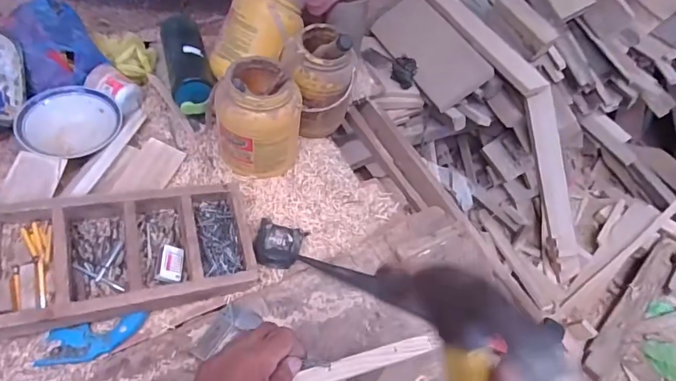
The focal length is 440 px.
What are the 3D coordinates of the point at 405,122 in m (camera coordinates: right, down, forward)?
(0.215, -0.215, 1.395)

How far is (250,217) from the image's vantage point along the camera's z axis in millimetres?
829

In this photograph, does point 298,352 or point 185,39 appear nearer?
point 298,352

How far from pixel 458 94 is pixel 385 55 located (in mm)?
275

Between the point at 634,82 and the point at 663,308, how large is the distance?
760 mm

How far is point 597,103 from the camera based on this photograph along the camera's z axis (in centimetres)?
142.6

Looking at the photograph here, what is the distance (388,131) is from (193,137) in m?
0.461

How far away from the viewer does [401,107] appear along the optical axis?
1.338 m

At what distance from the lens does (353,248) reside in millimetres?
844

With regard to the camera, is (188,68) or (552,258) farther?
(552,258)

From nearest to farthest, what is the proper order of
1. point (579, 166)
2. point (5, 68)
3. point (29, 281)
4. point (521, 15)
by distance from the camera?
1. point (29, 281)
2. point (5, 68)
3. point (521, 15)
4. point (579, 166)

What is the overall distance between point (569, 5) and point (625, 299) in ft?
3.190

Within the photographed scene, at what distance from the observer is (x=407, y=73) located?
1318 mm

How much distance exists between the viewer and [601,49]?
138.1 cm

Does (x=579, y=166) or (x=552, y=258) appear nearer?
(x=552, y=258)

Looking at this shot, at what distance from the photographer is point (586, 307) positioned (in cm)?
148.2

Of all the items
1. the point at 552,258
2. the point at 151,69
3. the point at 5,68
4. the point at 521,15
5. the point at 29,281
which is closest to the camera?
the point at 29,281

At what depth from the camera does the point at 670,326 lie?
149.2 cm

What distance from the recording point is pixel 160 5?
1123 mm

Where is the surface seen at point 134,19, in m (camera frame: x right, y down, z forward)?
(-0.518, -0.433, 1.121)

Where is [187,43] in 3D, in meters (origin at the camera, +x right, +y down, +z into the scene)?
(-0.320, -0.311, 0.938)

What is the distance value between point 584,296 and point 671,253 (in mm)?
391

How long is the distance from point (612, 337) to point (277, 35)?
1.342 metres
